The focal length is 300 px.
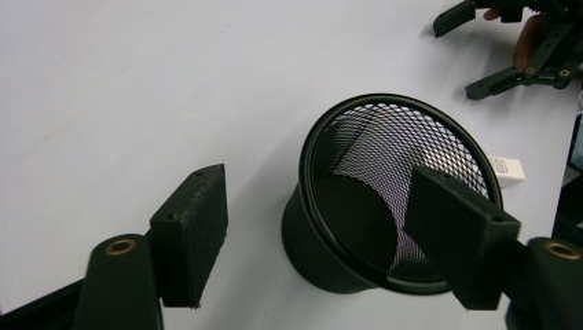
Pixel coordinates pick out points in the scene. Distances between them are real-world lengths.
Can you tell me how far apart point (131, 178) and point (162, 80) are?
0.089m

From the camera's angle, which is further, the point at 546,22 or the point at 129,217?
the point at 546,22

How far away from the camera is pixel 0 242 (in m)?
0.183

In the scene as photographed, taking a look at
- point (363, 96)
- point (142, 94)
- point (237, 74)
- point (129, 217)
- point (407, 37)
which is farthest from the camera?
point (407, 37)

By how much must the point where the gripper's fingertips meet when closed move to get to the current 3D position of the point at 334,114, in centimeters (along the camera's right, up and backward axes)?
(1.0, 3.1, -2.4)

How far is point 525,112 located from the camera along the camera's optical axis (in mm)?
290

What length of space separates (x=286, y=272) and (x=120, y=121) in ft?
0.553

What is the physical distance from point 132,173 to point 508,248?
0.717 feet

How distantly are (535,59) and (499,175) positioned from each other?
107 millimetres

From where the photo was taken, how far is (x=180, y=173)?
0.712 ft

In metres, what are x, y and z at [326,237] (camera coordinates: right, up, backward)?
(0.013, -0.027, -0.113)

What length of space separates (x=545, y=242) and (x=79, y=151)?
10.18 inches

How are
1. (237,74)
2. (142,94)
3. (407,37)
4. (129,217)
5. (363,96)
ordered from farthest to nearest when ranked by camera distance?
(407,37)
(237,74)
(142,94)
(129,217)
(363,96)

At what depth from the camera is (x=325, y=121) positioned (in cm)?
13.5

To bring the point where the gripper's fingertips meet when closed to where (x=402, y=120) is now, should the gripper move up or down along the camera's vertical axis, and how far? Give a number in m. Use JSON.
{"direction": "up", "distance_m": 0.031}

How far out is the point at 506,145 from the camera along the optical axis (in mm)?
269

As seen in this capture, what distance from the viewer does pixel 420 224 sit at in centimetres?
9.5

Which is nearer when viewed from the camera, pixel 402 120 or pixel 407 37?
pixel 402 120

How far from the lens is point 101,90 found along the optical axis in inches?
9.35

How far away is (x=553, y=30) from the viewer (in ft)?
0.815

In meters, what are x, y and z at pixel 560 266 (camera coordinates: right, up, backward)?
(0.054, -0.020, -0.060)

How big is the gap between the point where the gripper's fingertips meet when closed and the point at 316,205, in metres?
0.009

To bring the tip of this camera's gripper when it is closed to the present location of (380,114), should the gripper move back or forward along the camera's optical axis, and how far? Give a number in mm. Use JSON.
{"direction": "forward", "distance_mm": 43}

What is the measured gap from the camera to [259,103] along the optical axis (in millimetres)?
251

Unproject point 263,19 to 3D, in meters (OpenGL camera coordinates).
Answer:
(-0.028, 0.144, -0.294)

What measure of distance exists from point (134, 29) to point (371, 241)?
0.893ft

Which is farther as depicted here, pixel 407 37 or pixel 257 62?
pixel 407 37
